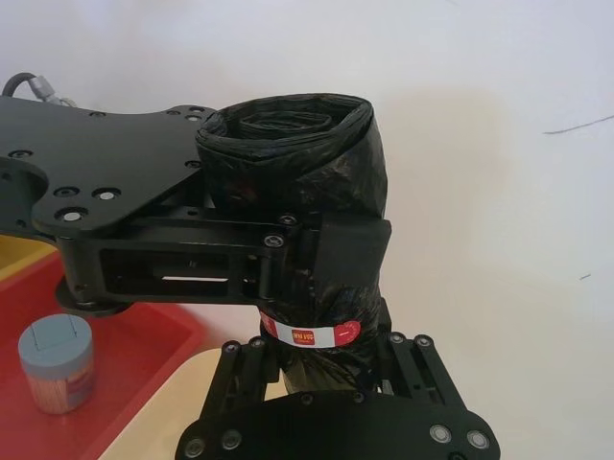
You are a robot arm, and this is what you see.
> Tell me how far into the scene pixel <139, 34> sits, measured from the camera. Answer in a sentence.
The photo places pixel <139, 34> at a depth of 26.6 centimetres.
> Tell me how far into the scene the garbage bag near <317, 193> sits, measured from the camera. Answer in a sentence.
The photo places the garbage bag near <317, 193> at a depth of 10.1 centimetres.
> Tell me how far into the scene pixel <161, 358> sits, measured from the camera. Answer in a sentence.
The photo places pixel <161, 358> at a depth of 38.2 centimetres.
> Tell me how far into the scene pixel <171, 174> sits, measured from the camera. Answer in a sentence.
The photo places pixel <171, 174> at a depth of 11.1 centimetres.
